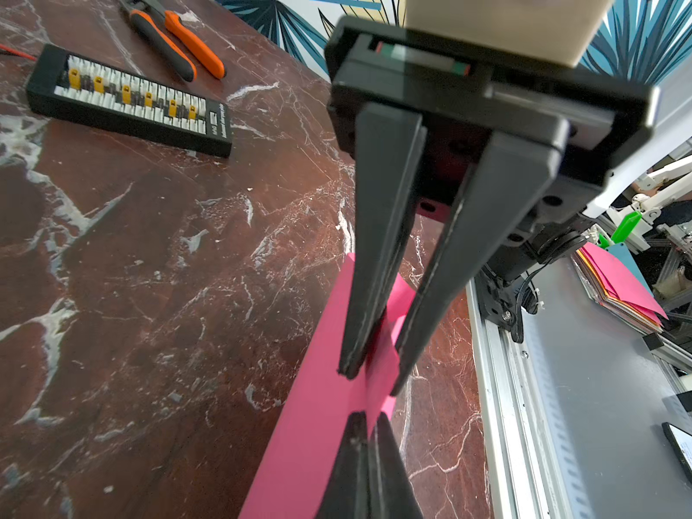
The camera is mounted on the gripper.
Input: Relative to the camera, is the point at (375, 88) nearer than the point at (35, 448)?
Output: Yep.
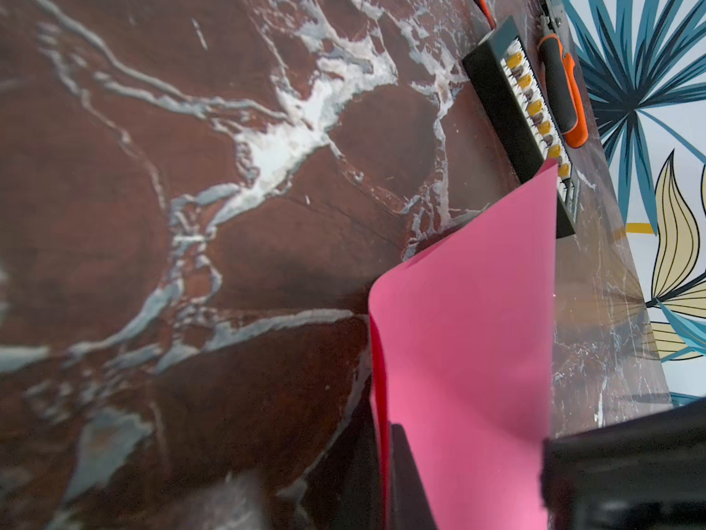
Input: Relative to the camera, is the point at (622, 74) nearer than the point at (505, 13)?
Output: Nope.
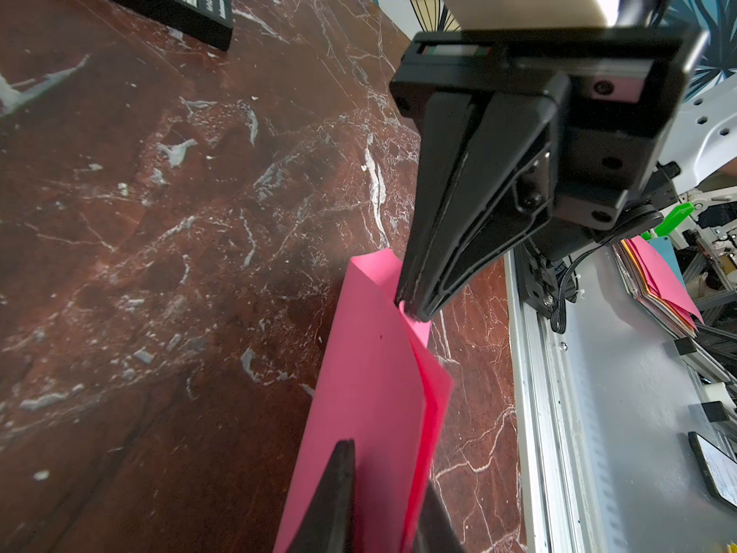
Input: Relative to the camera, is the point at (457, 275) nearer than the point at (552, 275)?
Output: Yep.
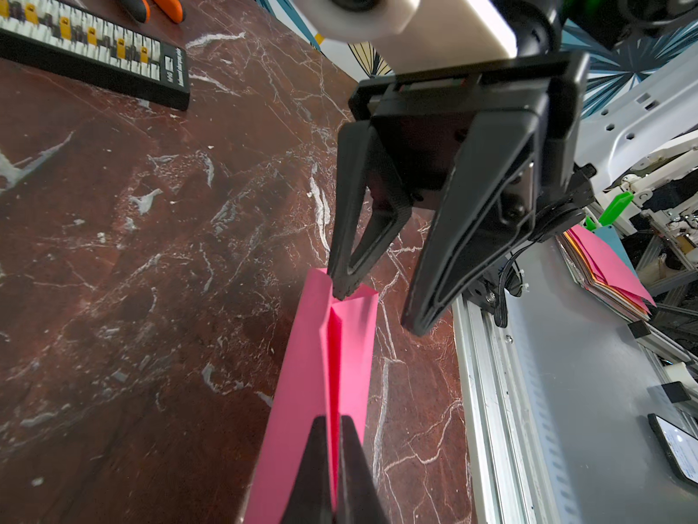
Input: Relative to the camera, is the point at (535, 477) nearer than the point at (651, 367)?
Output: Yep.
